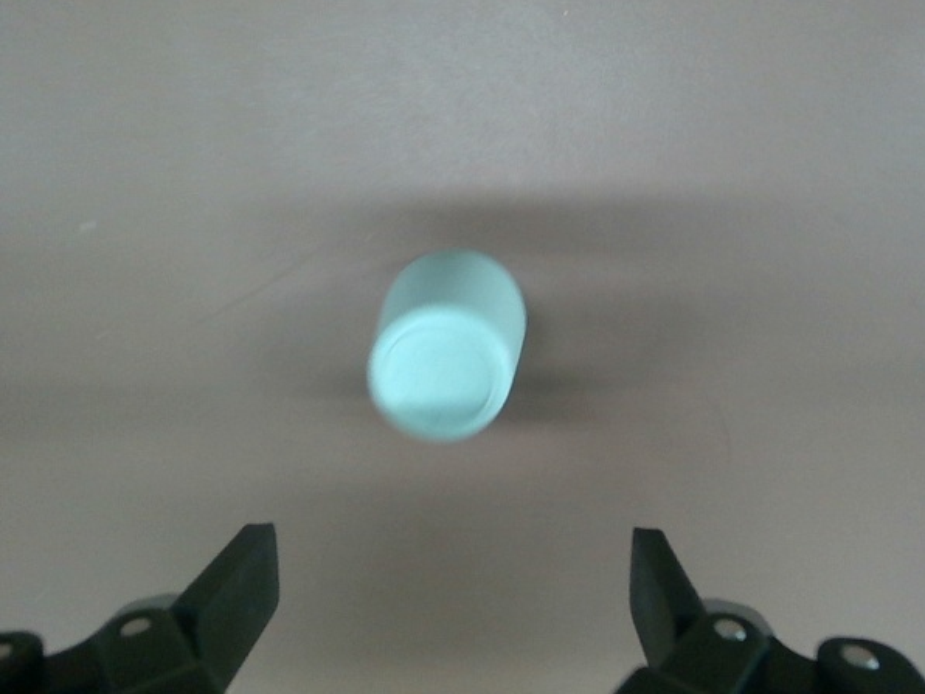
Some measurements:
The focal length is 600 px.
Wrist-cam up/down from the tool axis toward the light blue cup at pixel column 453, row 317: Up.
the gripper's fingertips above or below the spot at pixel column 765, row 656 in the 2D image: Above.
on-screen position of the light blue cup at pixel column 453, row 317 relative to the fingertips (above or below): Above.
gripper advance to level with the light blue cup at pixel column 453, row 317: 7 cm.
